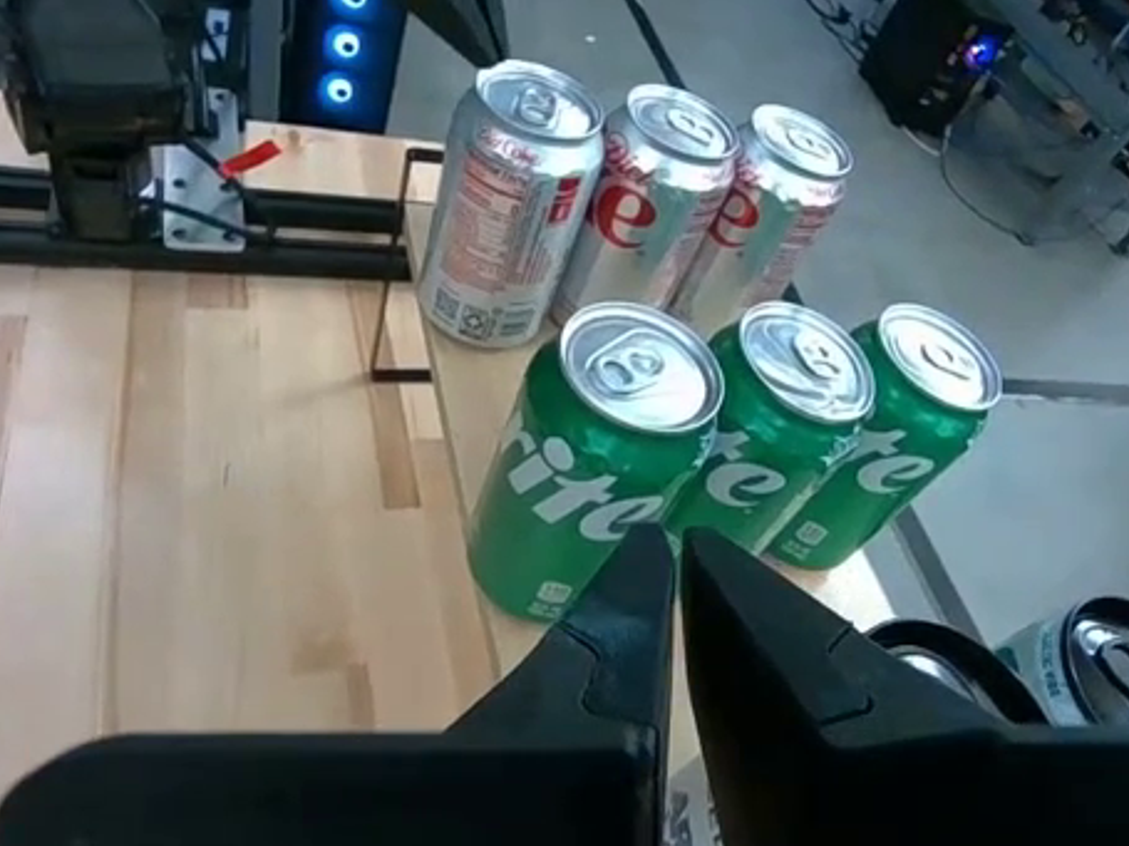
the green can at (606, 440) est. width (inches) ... 2
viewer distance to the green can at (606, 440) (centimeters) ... 24
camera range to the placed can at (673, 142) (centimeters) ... 35
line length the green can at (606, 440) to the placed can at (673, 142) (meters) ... 0.17
